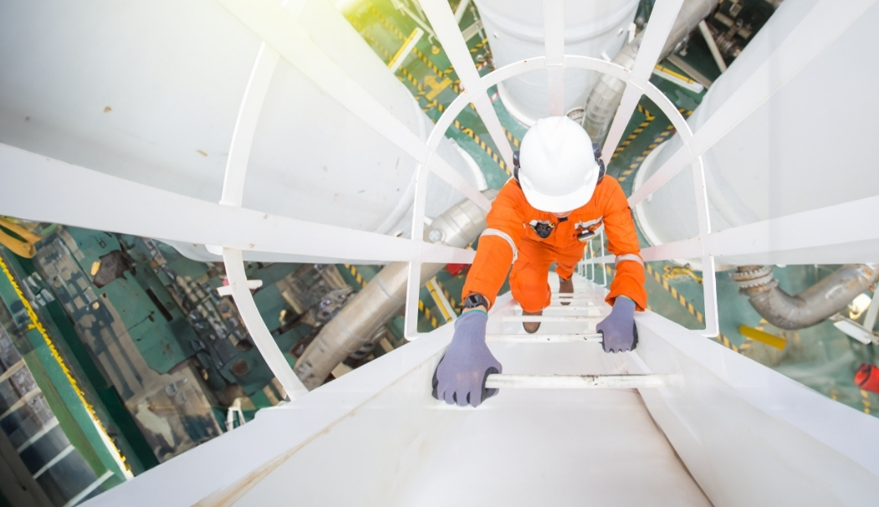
Please work out how wide the gray work glove at column 466, row 364 is. Use centimeters. Leave out the unit.
13.4

How wide does the white hard hat measure, in centimeters? Leave out the unit.
21.6

How much is the width of the ladder rung at column 574, row 381, in centimeters? Leave out the unit.
2.3

Could you tell me how long the ladder rung at column 574, row 381 is in the real world, in centimeters? Leave out the unit.
33.8

Which is closer to where the photo was taken from, the gray work glove at column 466, row 364 or the ladder rung at column 574, row 381?
ladder rung

What depth does the camera see the white hard hat at, in centimeters? Leave out the unit.
125.9

What's the 3D distance the ladder rung at column 574, row 381 to the white hard hat at column 557, row 165, in centimeters? Leave out the unit.
63.2

